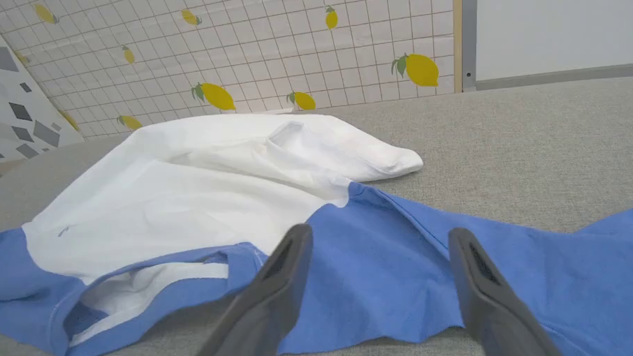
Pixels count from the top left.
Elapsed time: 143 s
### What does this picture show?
It shows two dark gripper fingers above crumpled blue and white fabric on a grey surface, with a lemon-patterned panel behind.

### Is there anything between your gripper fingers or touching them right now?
My fingers are open over the fabric and don't appear to be gripping anything, though I can't tell whether they're touching it.

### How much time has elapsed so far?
143 seconds have elapsed.

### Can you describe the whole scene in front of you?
A rumpled piece of blue and white fabric is spread across a grey, textured surface. Behind it stands a white panel with a grid pattern and yellow lemons, with a plain white area to its right and a white surface with grey geometric shapes at the far left. Two dark gripper fingers reach in from the bottom of the view.

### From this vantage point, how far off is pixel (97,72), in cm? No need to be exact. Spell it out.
one hundred thirteen centimetres

